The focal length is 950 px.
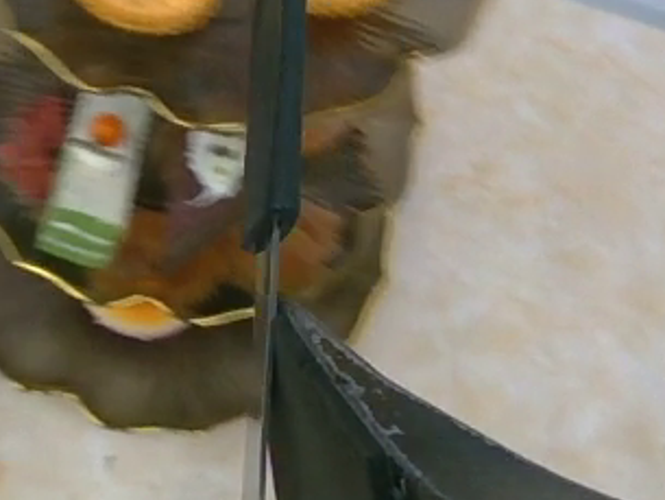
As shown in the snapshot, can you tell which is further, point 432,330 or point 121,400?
point 432,330

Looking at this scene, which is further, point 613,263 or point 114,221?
point 613,263

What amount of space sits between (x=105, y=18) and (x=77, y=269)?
120 millimetres

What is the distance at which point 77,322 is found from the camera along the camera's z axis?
45.3 cm

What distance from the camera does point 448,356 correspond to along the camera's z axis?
1.754 ft

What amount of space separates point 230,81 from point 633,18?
482 millimetres

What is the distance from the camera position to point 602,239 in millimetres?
596

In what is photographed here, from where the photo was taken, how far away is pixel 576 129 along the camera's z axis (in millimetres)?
628

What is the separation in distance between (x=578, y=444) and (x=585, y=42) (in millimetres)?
274

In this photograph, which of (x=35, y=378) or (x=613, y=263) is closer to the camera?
(x=35, y=378)

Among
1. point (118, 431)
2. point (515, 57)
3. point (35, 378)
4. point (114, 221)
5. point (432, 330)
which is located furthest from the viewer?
point (515, 57)

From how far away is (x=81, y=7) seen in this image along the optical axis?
0.894 feet

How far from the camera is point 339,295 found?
49.6 cm

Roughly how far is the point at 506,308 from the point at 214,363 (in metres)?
0.179

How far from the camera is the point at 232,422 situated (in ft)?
1.588

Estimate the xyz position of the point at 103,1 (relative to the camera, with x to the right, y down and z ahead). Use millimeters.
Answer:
(-68, -75, 273)

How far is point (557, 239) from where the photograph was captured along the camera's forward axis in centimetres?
58.7

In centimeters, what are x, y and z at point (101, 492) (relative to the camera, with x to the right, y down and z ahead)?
(-11.2, 11.7, 45.1)

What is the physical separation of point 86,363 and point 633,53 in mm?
429

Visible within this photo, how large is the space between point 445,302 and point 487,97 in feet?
0.489

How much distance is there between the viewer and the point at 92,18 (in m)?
0.272

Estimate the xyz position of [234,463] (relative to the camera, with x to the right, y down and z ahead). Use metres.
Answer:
(-0.051, 0.106, 0.477)

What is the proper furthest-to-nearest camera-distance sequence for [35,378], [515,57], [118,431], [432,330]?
[515,57], [432,330], [118,431], [35,378]
